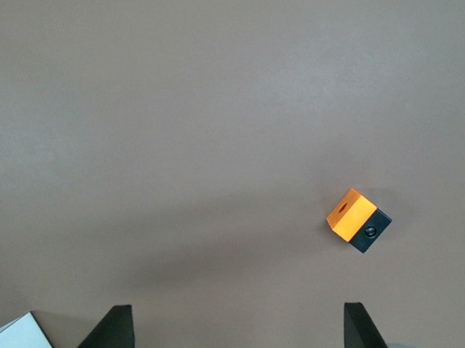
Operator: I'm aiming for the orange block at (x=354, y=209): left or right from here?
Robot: Pretty sure it's right.
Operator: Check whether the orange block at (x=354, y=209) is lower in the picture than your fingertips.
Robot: No.
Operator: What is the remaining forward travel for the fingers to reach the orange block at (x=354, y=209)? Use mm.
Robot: Approx. 391 mm.
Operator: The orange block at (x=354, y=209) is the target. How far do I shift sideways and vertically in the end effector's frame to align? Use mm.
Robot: The gripper should go 157 mm right and 35 mm down.
